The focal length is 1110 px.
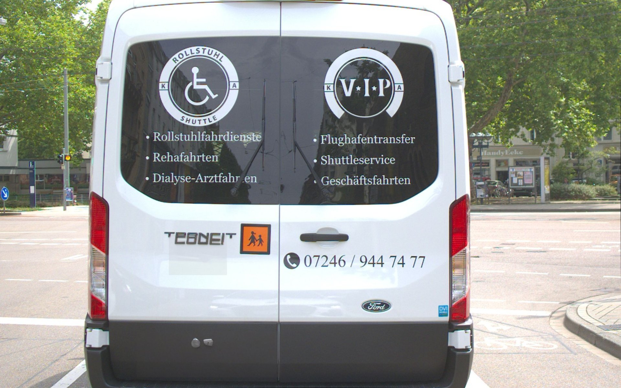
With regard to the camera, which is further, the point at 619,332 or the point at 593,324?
the point at 593,324

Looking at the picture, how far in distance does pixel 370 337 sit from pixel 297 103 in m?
1.16

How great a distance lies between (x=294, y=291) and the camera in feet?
17.2

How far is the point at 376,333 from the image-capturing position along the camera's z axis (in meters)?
5.26

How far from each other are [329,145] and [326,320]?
829 millimetres

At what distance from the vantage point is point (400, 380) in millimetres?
5239

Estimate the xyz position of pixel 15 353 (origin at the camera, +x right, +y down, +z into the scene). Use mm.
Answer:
(-2693, 1487, 10168)

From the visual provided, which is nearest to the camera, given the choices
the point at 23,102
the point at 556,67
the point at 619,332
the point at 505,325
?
the point at 619,332

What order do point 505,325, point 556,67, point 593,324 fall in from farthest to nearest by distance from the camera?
point 556,67
point 505,325
point 593,324

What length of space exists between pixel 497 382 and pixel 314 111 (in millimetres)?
3899

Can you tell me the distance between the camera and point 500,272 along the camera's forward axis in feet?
60.1

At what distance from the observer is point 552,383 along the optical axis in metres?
8.47

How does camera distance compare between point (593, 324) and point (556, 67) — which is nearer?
point (593, 324)

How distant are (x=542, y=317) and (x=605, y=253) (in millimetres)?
9317

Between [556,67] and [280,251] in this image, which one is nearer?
[280,251]

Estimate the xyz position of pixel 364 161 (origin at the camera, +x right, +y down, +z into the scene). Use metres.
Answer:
(0.27, -0.14, 5.36)

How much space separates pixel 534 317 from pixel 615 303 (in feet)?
5.35

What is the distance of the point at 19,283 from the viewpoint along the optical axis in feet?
56.5

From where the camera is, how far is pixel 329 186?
17.5 ft

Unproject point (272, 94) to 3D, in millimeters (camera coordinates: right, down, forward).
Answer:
(-173, -454, 5312)

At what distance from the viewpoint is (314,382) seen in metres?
5.23

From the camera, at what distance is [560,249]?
74.0ft

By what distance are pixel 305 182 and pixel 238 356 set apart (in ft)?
2.92
